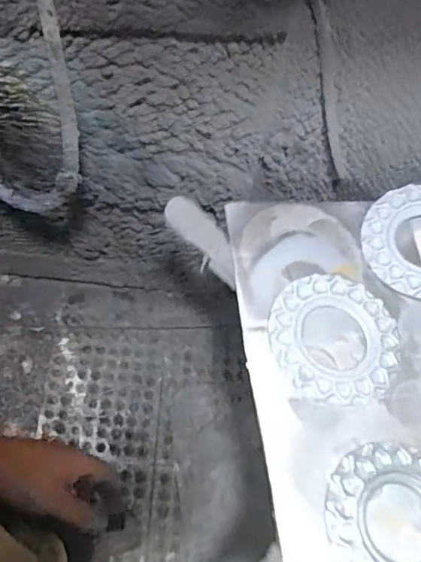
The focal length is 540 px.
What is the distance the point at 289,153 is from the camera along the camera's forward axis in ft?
3.00

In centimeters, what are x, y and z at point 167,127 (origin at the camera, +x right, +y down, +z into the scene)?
(-7.0, -23.8, 83.1)

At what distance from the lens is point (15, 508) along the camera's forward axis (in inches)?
18.86

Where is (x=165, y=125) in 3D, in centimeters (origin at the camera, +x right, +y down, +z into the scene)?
(-7.2, -24.0, 82.6)

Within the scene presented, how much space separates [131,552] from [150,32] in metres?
1.08

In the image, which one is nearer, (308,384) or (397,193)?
(308,384)

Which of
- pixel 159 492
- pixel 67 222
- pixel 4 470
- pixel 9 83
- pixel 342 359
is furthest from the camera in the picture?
pixel 159 492

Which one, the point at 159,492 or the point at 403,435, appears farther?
the point at 159,492

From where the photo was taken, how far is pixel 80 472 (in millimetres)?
507

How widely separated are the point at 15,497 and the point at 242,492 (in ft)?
2.89

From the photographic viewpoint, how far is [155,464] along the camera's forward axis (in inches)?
50.91

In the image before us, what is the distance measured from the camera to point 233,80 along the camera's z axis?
754 millimetres

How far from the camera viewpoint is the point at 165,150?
0.87 meters

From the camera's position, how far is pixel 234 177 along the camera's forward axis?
93.7 centimetres

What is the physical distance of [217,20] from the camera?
2.186 feet

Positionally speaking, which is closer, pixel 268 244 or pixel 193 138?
pixel 268 244

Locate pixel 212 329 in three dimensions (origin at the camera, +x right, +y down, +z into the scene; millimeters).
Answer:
(0, 127, 1396)

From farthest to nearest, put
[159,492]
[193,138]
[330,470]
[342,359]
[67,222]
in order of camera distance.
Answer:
[159,492] → [67,222] → [193,138] → [342,359] → [330,470]

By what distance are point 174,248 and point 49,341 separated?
450 mm

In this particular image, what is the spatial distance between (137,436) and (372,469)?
2.634 ft

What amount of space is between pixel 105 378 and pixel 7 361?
0.27 meters

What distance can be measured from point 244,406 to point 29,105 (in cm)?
88.2

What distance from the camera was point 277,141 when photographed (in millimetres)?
879
